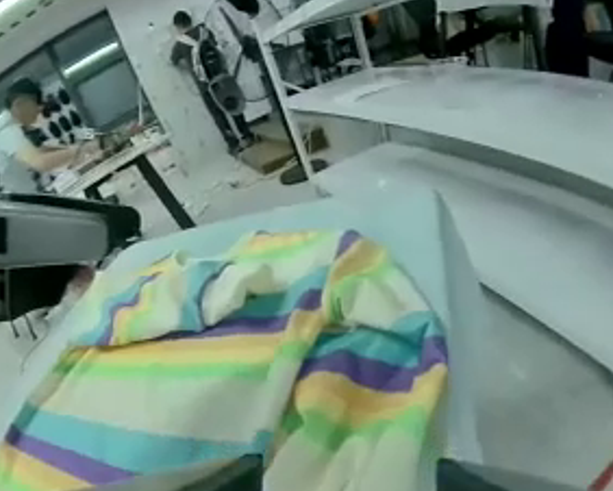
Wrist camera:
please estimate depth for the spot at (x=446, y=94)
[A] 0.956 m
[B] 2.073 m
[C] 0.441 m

A

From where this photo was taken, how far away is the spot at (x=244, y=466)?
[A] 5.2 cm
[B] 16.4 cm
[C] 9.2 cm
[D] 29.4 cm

C

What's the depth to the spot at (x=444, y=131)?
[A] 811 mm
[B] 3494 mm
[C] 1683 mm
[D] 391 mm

A

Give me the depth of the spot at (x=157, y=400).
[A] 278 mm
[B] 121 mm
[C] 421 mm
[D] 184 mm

A

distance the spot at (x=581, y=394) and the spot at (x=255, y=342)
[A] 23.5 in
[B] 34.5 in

B

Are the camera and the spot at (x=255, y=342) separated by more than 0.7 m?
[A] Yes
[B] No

B

